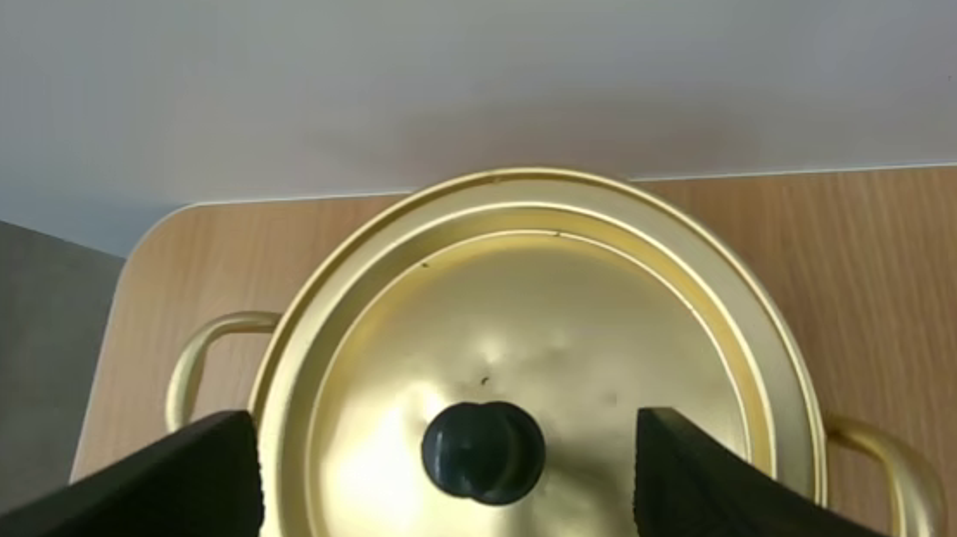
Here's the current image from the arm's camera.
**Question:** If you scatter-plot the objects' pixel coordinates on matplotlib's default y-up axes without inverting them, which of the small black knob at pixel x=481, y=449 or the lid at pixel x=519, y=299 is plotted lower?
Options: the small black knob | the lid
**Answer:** the lid

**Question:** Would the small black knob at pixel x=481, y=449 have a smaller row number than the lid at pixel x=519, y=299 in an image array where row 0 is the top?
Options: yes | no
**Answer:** no

